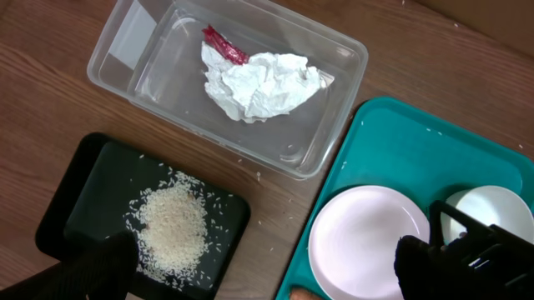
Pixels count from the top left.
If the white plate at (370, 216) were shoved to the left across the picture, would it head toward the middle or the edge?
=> The middle
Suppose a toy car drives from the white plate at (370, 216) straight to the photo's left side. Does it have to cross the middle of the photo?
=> Yes
